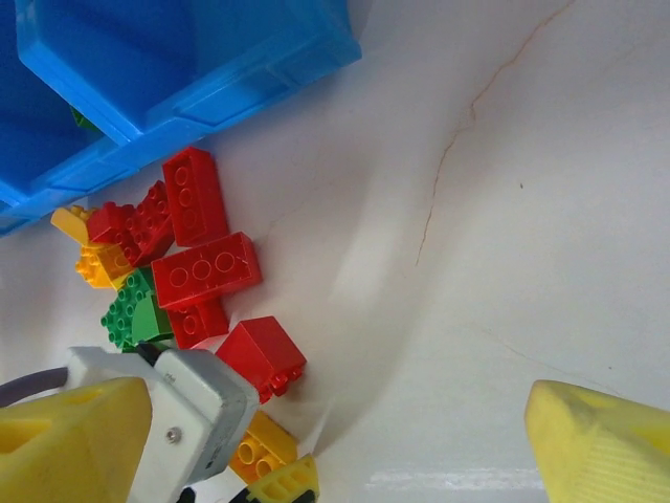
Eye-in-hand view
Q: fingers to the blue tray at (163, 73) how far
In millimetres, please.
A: ~270 millimetres
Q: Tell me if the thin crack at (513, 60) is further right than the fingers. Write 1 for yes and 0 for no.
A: 1
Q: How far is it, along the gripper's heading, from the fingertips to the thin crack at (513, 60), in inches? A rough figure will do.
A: ~6 inches
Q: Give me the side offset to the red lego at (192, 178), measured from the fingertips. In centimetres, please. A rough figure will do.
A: Left 10 centimetres
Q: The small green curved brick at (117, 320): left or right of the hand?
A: Left
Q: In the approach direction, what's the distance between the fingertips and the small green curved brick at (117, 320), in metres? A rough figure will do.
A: ~0.20 metres
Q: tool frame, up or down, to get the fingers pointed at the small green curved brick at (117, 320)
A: Down
